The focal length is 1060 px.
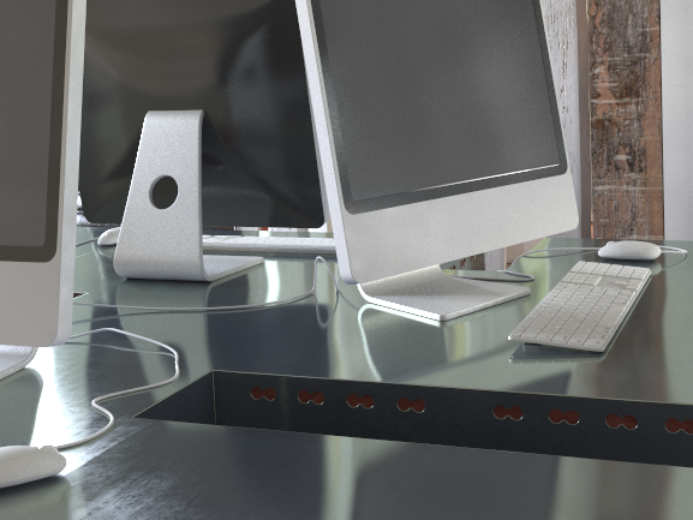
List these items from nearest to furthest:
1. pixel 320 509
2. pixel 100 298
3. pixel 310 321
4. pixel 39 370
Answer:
pixel 320 509, pixel 39 370, pixel 310 321, pixel 100 298

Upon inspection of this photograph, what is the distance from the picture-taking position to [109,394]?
1.23 m

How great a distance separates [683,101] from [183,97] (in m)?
1.31

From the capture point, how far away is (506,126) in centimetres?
157

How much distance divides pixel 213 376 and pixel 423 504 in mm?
467

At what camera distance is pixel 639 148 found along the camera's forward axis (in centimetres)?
258

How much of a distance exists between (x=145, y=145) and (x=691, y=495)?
119cm

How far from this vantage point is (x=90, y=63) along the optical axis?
186cm

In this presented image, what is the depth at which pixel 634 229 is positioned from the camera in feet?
8.63

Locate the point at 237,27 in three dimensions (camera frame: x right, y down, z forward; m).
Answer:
(-0.18, -0.38, 1.72)

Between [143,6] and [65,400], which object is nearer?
[65,400]

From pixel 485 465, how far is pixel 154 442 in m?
0.33

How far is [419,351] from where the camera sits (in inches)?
52.2

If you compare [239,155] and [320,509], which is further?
[239,155]

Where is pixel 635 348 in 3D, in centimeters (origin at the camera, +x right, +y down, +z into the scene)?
(35, 11, 128)

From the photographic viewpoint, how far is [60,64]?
1154 mm

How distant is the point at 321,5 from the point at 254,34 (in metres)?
0.38

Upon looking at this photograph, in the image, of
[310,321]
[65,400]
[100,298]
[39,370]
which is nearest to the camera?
[65,400]

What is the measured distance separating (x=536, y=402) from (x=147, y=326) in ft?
2.01

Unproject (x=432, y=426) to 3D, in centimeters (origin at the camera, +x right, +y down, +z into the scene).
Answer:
(10, 18, 121)

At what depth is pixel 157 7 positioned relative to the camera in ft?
5.82

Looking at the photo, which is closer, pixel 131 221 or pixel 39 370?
pixel 39 370

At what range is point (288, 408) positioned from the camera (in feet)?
4.18
